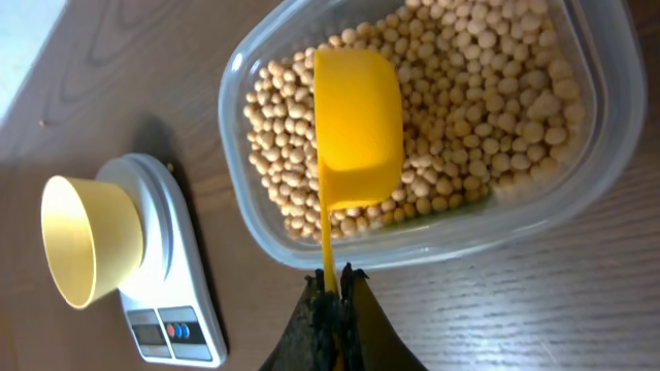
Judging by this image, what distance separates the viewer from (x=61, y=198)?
12.64 inches

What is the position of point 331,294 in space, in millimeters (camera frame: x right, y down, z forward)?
(1, 28, 86)

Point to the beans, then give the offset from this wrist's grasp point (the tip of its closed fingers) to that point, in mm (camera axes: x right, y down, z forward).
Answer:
(485, 113), offset (64, -63, 39)

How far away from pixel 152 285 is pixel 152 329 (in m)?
0.063

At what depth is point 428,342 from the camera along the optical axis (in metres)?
0.198

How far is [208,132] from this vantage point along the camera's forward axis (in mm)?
298

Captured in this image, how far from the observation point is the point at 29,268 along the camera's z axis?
0.664m

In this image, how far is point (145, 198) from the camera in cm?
30.0

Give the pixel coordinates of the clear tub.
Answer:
[433, 242]

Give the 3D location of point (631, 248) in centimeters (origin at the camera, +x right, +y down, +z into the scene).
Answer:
(13.1, 2.8, 14.2)

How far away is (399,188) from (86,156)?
480mm

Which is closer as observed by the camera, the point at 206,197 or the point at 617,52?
the point at 617,52

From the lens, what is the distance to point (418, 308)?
200 mm

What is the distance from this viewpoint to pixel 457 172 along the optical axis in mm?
137

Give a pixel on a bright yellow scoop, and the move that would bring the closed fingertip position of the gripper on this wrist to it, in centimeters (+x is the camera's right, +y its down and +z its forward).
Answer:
[355, 123], offset (1.0, -5.5, 1.9)

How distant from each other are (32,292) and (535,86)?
902 millimetres

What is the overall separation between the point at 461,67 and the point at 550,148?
4.9cm

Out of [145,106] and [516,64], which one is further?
[145,106]

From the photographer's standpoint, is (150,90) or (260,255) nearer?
(260,255)

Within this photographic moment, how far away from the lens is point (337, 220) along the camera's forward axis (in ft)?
0.515
